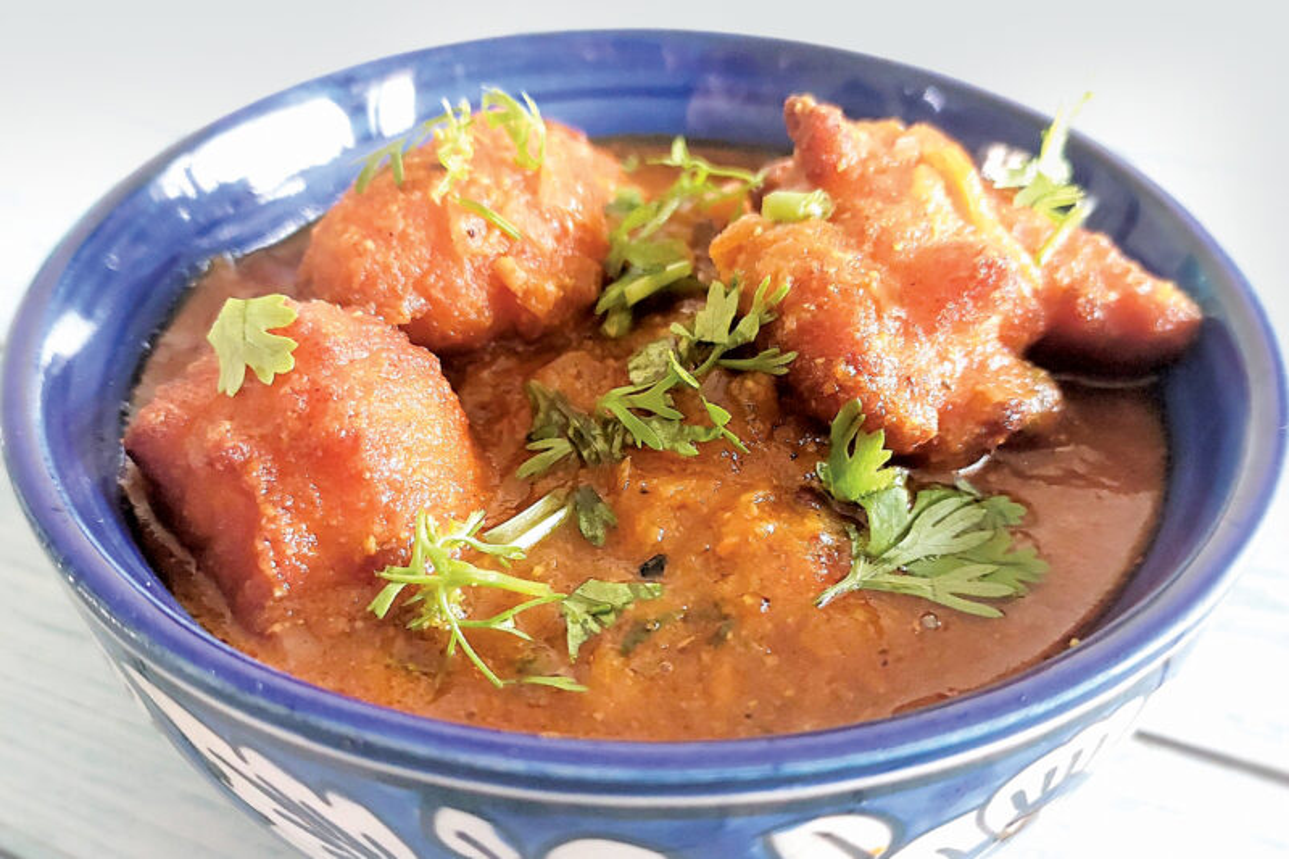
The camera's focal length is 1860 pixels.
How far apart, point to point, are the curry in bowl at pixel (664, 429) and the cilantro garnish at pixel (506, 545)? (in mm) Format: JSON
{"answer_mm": 25}
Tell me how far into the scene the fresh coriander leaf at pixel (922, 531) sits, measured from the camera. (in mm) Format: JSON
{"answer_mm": 219}
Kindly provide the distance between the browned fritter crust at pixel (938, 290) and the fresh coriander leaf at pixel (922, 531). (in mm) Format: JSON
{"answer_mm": 32}
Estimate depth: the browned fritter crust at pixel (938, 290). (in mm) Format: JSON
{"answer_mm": 232}
